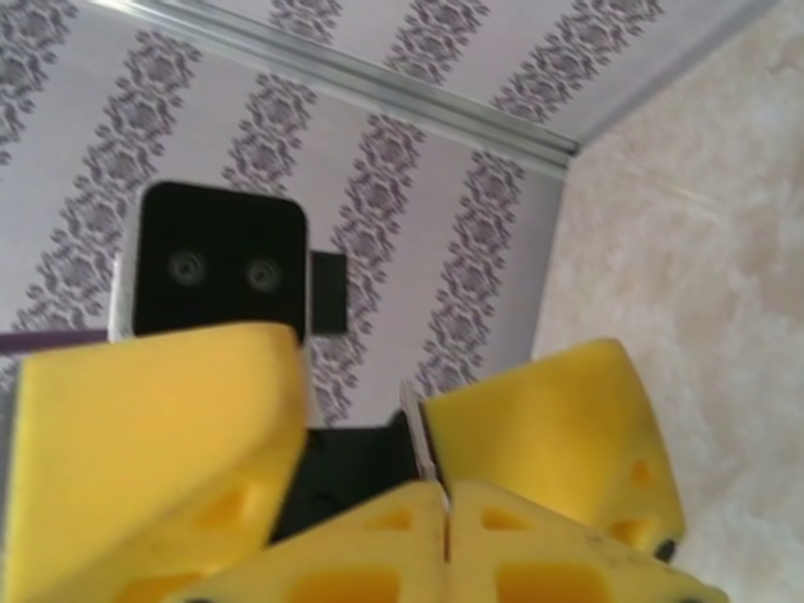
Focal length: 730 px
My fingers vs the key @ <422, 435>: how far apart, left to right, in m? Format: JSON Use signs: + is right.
{"right_m": -0.005}
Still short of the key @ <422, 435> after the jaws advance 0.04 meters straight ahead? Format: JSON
{"value": true}
